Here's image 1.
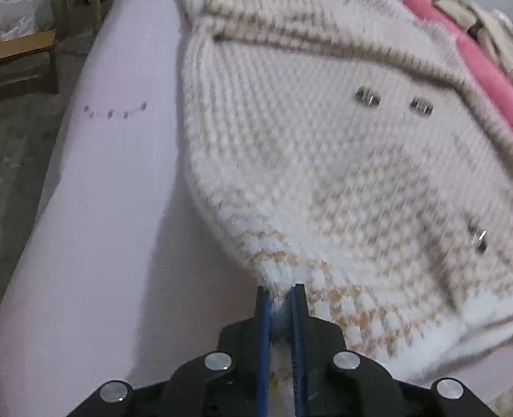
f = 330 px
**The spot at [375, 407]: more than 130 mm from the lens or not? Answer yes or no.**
no

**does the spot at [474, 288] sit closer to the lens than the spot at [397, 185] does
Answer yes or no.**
yes

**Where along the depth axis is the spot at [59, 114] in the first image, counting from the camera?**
819 mm

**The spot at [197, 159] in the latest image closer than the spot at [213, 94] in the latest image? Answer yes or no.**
yes

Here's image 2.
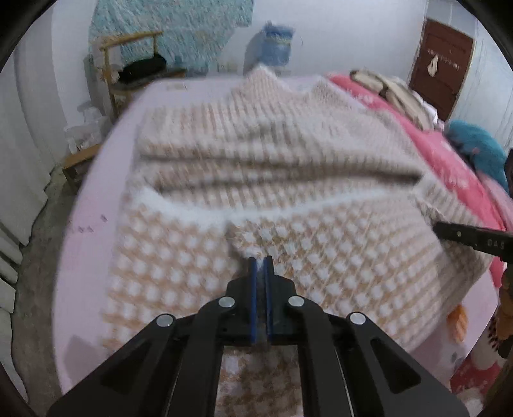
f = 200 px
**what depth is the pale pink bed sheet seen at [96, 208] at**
148 mm

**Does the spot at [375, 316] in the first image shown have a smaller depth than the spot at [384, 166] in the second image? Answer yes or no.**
yes

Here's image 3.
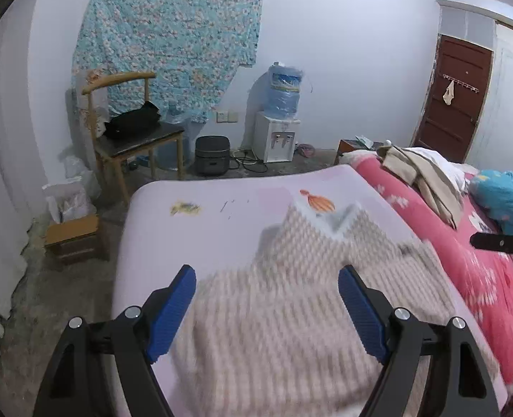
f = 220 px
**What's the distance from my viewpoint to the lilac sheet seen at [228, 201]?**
426 mm

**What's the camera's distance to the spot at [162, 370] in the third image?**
173 mm

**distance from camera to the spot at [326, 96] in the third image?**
1554 mm

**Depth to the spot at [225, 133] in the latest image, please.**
1593 mm

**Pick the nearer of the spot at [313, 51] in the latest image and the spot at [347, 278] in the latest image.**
the spot at [347, 278] in the latest image

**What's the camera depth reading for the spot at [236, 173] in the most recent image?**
1455 mm

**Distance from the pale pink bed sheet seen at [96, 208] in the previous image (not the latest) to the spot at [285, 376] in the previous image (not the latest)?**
210 mm

